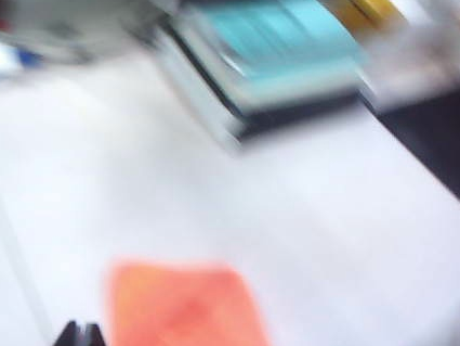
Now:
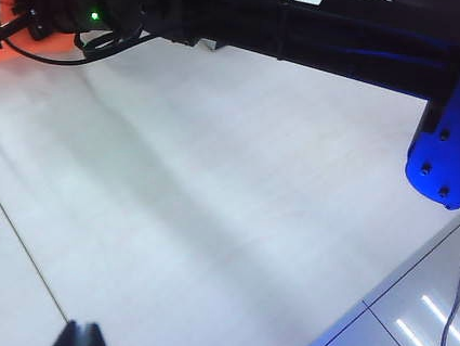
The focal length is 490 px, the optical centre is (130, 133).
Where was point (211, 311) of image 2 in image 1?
out of view
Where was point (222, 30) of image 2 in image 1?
moved
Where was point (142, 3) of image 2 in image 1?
moved
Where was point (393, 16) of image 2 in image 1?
moved
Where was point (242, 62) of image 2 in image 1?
[259, 171]
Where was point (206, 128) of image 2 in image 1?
[223, 225]
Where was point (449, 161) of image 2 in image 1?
moved
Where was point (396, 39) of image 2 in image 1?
moved
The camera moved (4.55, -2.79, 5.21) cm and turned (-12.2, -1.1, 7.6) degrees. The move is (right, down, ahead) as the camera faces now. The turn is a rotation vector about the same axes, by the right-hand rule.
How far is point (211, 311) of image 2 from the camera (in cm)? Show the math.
Same point in image 1: out of view, so can't triangulate
Depth by eye ~ 46.3 cm
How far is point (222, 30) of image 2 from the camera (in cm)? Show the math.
Same point in image 1: it moved, so can't triangulate
Depth by eye ~ 37.7 cm
